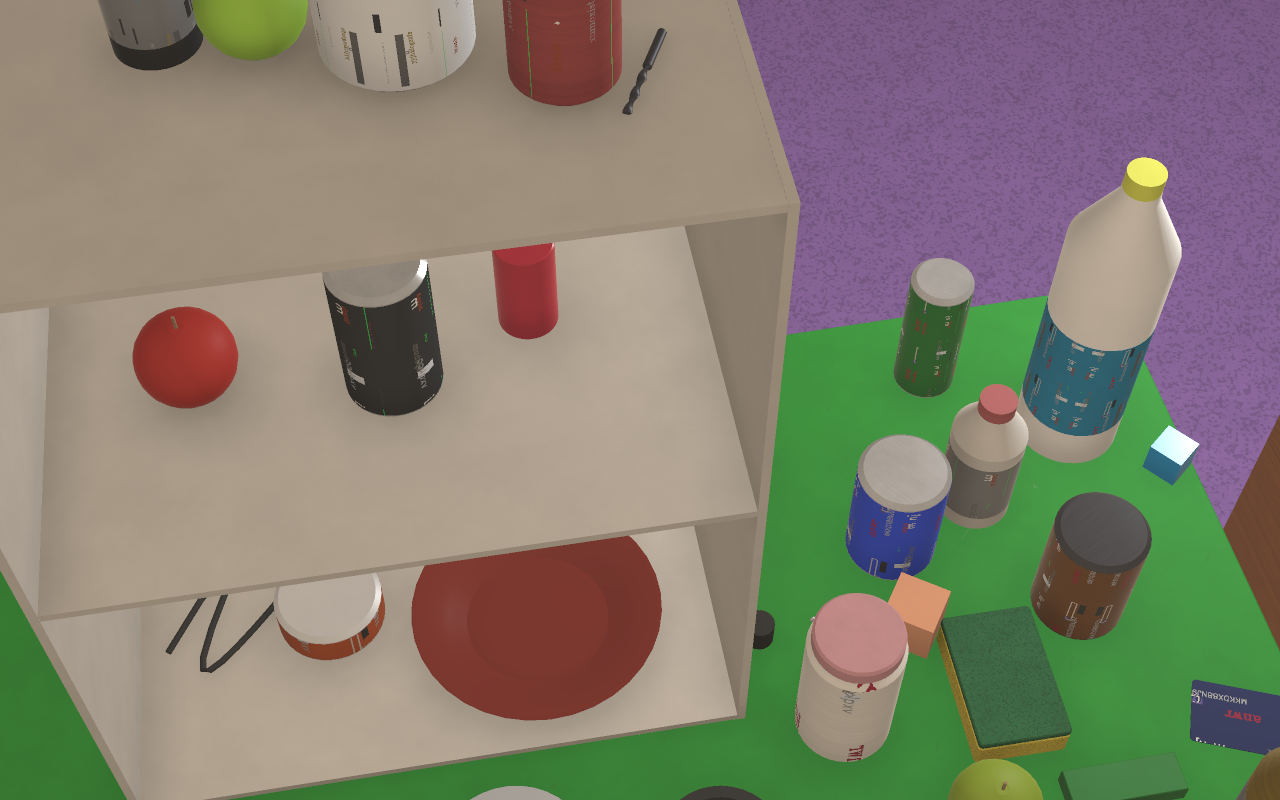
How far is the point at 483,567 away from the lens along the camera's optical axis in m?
1.431

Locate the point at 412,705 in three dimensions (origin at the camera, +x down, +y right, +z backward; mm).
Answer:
(238, -177, -1363)

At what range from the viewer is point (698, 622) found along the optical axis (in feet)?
4.620

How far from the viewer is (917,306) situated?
1.464 meters

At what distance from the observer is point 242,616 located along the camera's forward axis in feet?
4.629

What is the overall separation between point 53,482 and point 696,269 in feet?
1.512

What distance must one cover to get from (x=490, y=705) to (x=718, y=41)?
0.590 meters

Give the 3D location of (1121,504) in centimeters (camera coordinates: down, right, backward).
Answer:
(8.1, 37.2, -135.3)

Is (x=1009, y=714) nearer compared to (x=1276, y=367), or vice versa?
(x=1009, y=714)

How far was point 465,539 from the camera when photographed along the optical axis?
111.7 cm

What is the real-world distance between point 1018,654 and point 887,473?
17.3cm

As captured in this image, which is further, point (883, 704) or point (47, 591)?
point (883, 704)

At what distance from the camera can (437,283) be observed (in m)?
1.246

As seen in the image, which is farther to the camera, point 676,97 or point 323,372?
point 323,372

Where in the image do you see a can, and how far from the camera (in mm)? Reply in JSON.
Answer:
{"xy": [897, 506], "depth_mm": 1354}

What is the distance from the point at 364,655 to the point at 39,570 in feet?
1.123

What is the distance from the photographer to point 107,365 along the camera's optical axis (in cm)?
120.1

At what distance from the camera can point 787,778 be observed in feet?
4.375
